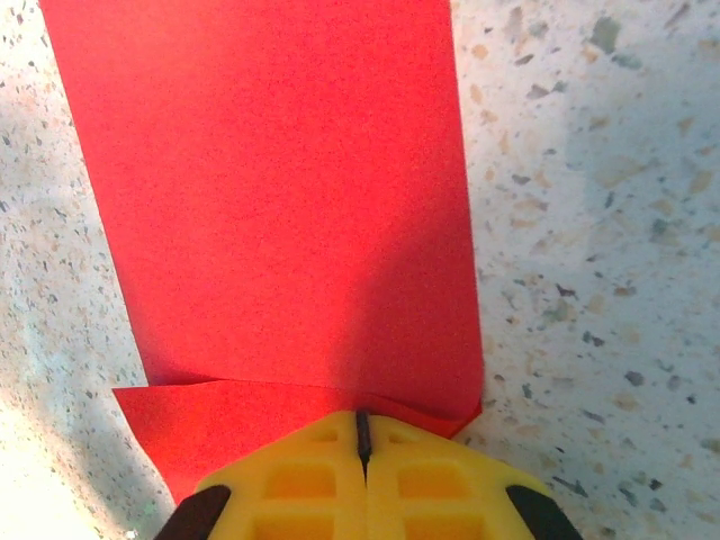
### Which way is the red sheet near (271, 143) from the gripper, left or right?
left

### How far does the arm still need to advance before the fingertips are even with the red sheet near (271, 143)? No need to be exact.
approx. 2 centimetres

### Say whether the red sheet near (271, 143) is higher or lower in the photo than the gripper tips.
higher

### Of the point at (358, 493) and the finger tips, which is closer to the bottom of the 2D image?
the point at (358, 493)

